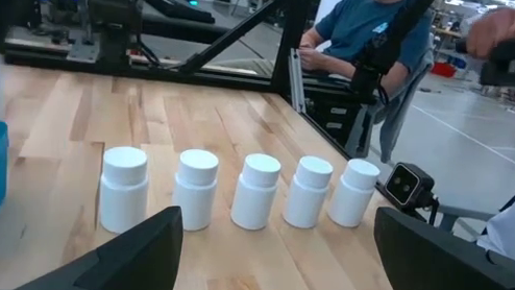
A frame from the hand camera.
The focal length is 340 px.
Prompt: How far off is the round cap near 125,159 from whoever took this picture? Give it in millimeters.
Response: ~282 millimeters

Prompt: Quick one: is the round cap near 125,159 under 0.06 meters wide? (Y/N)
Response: Y

